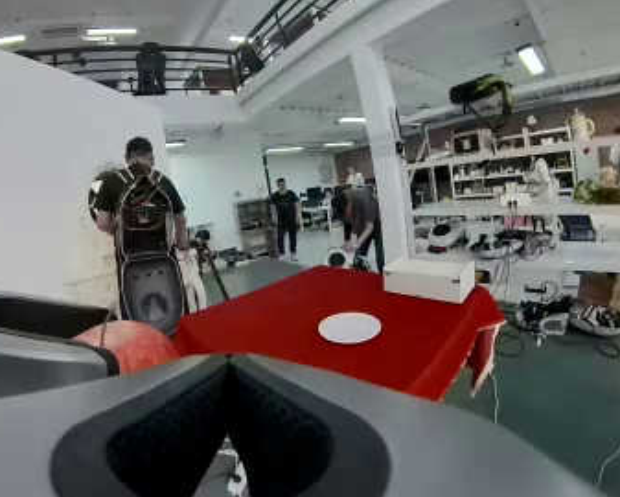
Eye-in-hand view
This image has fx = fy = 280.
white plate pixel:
[350, 328]
